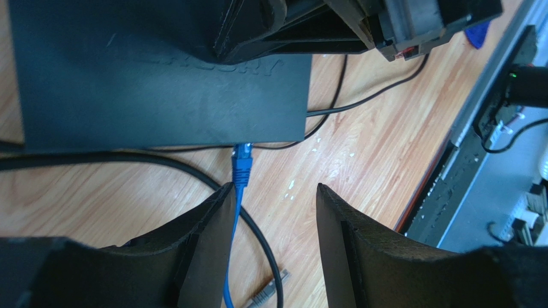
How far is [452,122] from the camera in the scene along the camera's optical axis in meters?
0.40

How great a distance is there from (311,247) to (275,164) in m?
0.11

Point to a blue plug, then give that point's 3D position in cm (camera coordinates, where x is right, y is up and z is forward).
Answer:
(241, 164), at (-2.5, -0.5, 19.3)

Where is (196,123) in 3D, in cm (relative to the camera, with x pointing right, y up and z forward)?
(-4.6, 1.9, 15.9)

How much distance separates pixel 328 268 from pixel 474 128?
451mm

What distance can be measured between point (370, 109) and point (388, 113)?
0.108ft

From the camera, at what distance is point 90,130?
131 mm

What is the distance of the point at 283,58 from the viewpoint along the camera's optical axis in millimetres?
181

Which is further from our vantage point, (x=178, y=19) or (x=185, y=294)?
(x=178, y=19)

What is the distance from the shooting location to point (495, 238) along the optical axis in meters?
0.69

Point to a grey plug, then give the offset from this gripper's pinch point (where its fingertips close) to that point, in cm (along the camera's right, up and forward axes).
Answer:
(267, 292), offset (-0.9, -10.9, 11.2)

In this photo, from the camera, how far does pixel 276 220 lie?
25.7 centimetres

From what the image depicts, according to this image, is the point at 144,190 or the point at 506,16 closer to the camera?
the point at 144,190

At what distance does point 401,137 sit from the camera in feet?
1.10

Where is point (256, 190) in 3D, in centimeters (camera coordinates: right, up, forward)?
(-1.8, -2.8, 23.4)

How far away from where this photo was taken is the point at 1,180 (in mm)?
140

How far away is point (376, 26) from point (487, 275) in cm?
7.1

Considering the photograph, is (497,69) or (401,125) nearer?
(401,125)

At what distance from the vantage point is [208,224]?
89mm
